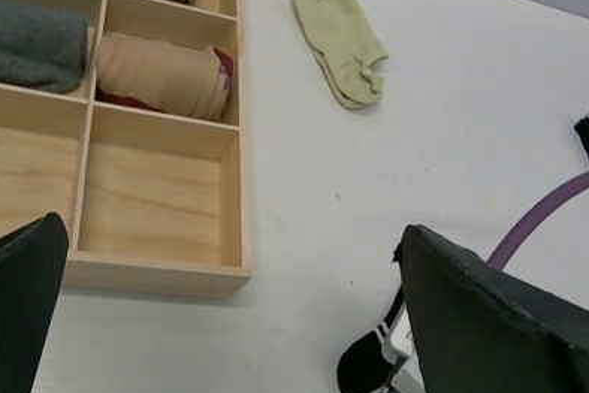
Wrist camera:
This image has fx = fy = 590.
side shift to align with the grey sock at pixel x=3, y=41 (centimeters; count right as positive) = -17
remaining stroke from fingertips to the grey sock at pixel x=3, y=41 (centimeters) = 25
